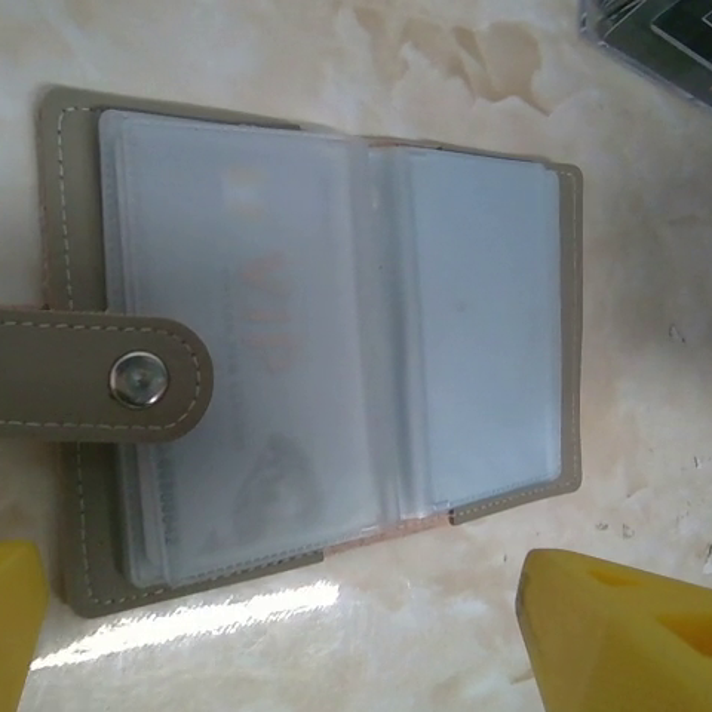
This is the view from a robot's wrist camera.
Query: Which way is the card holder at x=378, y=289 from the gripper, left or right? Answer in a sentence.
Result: The side of the gripper that the card holder at x=378, y=289 is on is the right.
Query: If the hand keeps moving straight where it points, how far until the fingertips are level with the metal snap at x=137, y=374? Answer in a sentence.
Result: The approach depth from the fingertips to the metal snap at x=137, y=374 is about 1.8 centimeters.
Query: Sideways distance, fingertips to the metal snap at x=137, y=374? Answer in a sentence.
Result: The side offset from the fingertips to the metal snap at x=137, y=374 works out to 2.5 centimeters left.
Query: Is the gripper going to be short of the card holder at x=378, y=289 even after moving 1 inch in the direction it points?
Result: Yes.
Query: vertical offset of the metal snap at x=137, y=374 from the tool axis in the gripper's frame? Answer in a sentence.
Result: The up/down offset of the metal snap at x=137, y=374 from the tool axis, in the gripper frame, is 2.7 centimeters up.
